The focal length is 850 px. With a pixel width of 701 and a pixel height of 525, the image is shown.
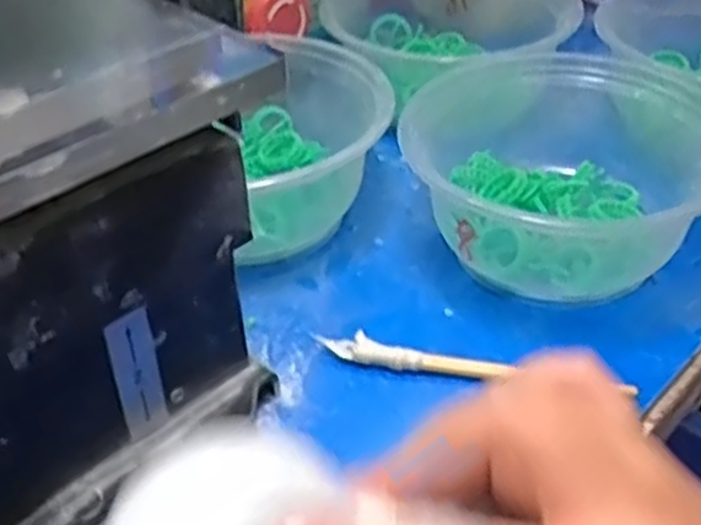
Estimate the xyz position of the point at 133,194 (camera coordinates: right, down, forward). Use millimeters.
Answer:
(-59, -19, 233)

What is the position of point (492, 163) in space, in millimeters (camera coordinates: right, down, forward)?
(64, -44, 379)

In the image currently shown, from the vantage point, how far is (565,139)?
1.363 feet

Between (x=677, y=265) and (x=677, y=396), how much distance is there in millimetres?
73

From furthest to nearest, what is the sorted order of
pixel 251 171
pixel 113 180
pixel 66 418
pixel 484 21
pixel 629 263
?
pixel 484 21 → pixel 251 171 → pixel 629 263 → pixel 66 418 → pixel 113 180

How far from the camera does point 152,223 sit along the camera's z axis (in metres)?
0.24

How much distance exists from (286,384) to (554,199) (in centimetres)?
13.8

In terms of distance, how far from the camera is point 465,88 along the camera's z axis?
0.40 meters

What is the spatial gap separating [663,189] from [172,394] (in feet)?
0.75

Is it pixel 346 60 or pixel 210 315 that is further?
pixel 346 60

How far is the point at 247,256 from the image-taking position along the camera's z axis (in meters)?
0.36

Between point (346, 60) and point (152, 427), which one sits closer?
point (152, 427)

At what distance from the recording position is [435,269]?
1.217 ft

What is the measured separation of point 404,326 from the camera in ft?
1.13

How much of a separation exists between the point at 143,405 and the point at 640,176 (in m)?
0.25

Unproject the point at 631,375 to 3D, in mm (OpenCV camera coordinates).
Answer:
(107, 43, 320)

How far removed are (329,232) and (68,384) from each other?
0.16 meters

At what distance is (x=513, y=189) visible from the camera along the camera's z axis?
1.204ft

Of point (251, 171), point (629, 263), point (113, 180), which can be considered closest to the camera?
point (113, 180)

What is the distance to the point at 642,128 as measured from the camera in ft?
1.27

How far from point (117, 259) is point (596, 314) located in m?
0.20

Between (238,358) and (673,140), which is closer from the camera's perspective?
(238,358)

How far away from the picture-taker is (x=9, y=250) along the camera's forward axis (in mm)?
212
